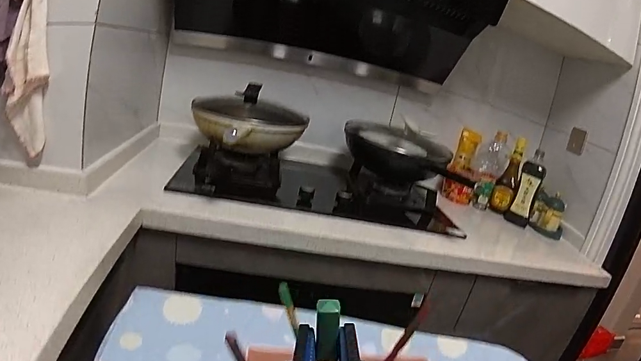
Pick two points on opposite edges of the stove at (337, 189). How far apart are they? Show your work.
Actual size ≈ 70.7 cm
Edges: (182, 164), (436, 205)
Apparent size = √((436 − 182)² + (205 − 164)²) = 257 px
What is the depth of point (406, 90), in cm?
128.0
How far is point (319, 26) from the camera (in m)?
1.06
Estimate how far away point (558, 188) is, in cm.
129.4
